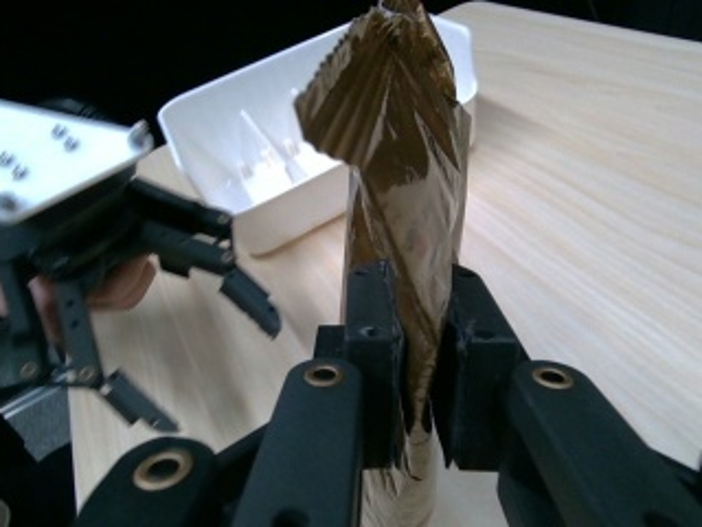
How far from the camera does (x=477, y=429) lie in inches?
3.03

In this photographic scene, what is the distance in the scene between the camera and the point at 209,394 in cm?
29.3

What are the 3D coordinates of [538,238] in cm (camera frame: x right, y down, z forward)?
(12.3, -1.7, 30.9)

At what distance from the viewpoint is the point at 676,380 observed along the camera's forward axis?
0.728 ft

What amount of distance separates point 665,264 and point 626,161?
105 millimetres

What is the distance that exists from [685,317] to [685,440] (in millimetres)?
69

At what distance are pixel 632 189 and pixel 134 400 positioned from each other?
0.326 meters

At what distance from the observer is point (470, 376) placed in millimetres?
74

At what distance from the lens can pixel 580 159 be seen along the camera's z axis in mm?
356

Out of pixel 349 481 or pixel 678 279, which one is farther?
pixel 678 279

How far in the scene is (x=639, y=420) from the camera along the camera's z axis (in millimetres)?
215

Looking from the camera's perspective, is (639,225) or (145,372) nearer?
(639,225)

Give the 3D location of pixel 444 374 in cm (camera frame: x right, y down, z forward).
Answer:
(1.6, 1.9, 8.3)

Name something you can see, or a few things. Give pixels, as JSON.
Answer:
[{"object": "crinkled bag", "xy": [402, 207]}]

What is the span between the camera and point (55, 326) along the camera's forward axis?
228mm

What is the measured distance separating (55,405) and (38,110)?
1293 mm

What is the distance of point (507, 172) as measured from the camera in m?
0.367

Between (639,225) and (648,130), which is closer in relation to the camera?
(639,225)
